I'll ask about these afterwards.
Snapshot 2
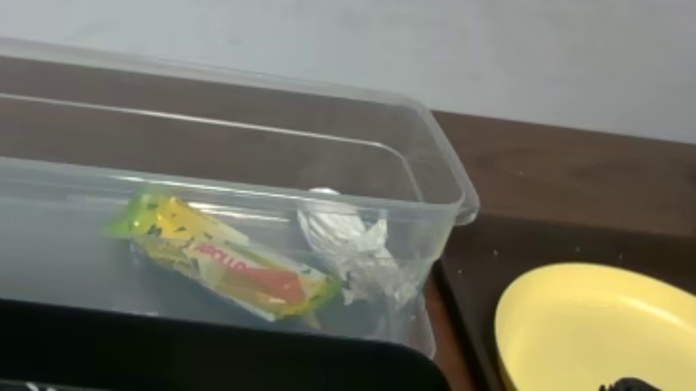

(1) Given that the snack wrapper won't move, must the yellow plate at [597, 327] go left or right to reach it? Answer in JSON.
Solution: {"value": "left"}
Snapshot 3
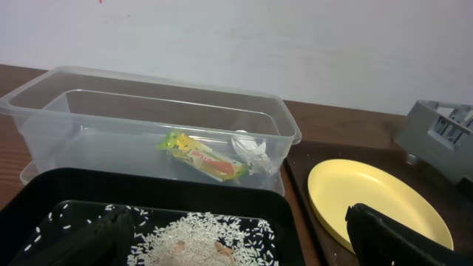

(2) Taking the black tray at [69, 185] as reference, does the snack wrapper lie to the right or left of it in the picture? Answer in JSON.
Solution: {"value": "right"}
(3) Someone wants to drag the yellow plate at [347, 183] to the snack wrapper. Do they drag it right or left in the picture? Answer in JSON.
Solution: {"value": "left"}
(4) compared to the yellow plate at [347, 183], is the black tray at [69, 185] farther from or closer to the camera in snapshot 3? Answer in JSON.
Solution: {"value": "closer"}
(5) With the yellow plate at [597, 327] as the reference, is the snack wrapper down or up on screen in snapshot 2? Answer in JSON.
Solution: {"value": "up"}
